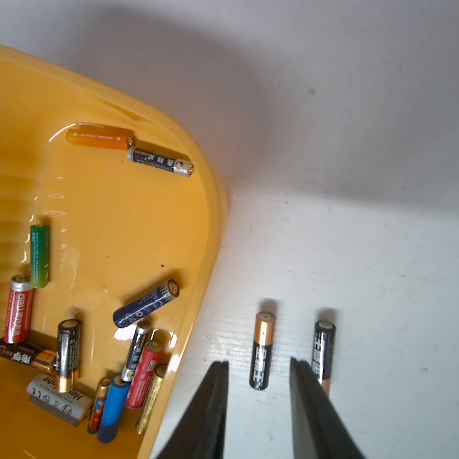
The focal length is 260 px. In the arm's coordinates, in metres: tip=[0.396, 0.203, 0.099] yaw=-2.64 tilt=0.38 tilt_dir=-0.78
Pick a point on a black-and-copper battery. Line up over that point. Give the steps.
Black-and-copper battery: pixel (264, 318)
Where the gripper would land: (269, 293)
Offset right in the image ≈ -0.004 m
Offset up in the image ≈ -0.014 m
Image right, in the arm's axes = (cos(yaw), sin(yaw)) = (cos(-2.64), sin(-2.64)) = (-0.877, -0.481)
Image up, in the arm's axes = (-sin(yaw), cos(yaw)) = (0.481, -0.877)
Move = offset right × image right + offset up × image up = -0.004 × (-0.877, -0.481) + (-0.014) × (0.481, -0.877) = (-0.003, 0.014) m
Goal = tip + move = (0.396, 0.203) + (-0.003, 0.014) = (0.393, 0.217) m
Distance to move = √((-0.003)² + 0.014²) = 0.014 m
Lined up to begin with (within 0.02 m)? 0.014 < 0.02, so yes
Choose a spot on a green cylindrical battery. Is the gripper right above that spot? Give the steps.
Green cylindrical battery: pixel (39, 230)
Where the gripper would land: (269, 293)
Offset right in the image ≈ -0.165 m
Offset up in the image ≈ 0.039 m
Image right, in the arm's axes = (cos(yaw), sin(yaw)) = (cos(-2.64), sin(-2.64)) = (-0.877, -0.481)
Image up, in the arm's axes = (-sin(yaw), cos(yaw)) = (0.481, -0.877)
Move = offset right × image right + offset up × image up = -0.165 × (-0.877, -0.481) + 0.039 × (0.481, -0.877) = (0.163, 0.045) m
Goal = tip + move = (0.396, 0.203) + (0.163, 0.045) = (0.559, 0.248) m
Distance to move = √(0.163² + 0.045²) = 0.169 m
Lined up (within 0.02 m)? 0.169 ≥ 0.02, so no
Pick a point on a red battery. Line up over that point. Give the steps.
Red battery: pixel (152, 349)
Where the gripper would land: (269, 293)
Offset right in the image ≈ -0.083 m
Offset up in the image ≈ -0.040 m
Image right, in the arm's axes = (cos(yaw), sin(yaw)) = (cos(-2.64), sin(-2.64)) = (-0.877, -0.481)
Image up, in the arm's axes = (-sin(yaw), cos(yaw)) = (0.481, -0.877)
Move = offset right × image right + offset up × image up = -0.083 × (-0.877, -0.481) + (-0.040) × (0.481, -0.877) = (0.054, 0.075) m
Goal = tip + move = (0.396, 0.203) + (0.054, 0.075) = (0.450, 0.278) m
Distance to move = √(0.054² + 0.075²) = 0.092 m
Lined up to begin with (within 0.02 m)? 0.092 ≥ 0.02, so no
